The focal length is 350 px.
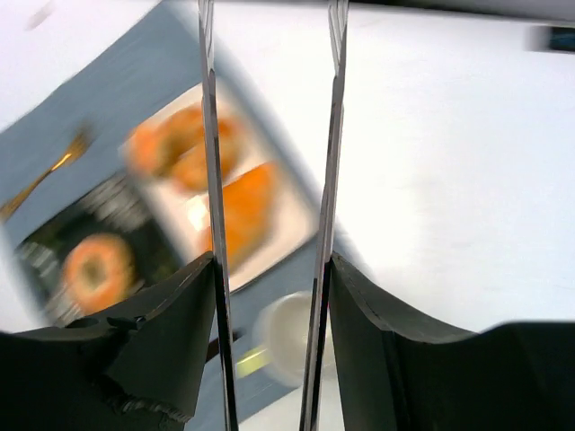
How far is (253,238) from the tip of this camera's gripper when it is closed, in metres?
0.274

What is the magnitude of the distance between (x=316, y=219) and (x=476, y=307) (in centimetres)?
21.3

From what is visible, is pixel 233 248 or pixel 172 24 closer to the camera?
pixel 233 248

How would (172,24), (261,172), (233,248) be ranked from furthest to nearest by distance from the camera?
(172,24) > (261,172) > (233,248)

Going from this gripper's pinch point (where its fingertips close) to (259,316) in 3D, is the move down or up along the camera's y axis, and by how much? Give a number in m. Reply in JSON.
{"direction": "down", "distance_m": 0.103}

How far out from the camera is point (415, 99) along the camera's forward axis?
0.447 m

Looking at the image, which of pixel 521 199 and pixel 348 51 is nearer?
pixel 521 199

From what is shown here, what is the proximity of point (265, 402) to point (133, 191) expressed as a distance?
1.055ft

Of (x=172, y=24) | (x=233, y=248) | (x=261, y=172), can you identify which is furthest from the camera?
(x=172, y=24)

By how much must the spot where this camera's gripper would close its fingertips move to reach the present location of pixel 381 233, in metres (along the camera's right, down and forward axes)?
(0.121, -0.001, 0.283)

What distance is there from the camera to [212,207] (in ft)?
1.424

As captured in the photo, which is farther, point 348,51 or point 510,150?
point 348,51

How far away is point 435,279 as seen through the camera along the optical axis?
41.6cm

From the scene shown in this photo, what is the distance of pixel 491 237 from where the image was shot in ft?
1.353

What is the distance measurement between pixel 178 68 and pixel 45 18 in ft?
0.851

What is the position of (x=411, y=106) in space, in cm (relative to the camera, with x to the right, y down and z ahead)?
(15.7, -14.6, 44.6)

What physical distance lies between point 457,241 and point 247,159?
10.90 inches

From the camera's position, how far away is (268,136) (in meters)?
0.470

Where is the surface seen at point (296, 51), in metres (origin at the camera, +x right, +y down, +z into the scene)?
(0.011, -0.232, 0.480)

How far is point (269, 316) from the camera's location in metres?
0.345

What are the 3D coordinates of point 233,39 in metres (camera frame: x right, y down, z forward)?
(-0.078, -0.258, 0.496)

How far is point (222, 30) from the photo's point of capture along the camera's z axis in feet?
1.644

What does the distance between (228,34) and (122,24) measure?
171 millimetres

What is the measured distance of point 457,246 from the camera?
1.369 feet

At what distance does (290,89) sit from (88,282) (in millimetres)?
378

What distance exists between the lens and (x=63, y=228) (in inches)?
19.20

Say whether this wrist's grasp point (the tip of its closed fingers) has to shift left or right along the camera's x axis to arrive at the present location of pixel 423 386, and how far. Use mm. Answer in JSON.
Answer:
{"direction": "right", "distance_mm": 27}
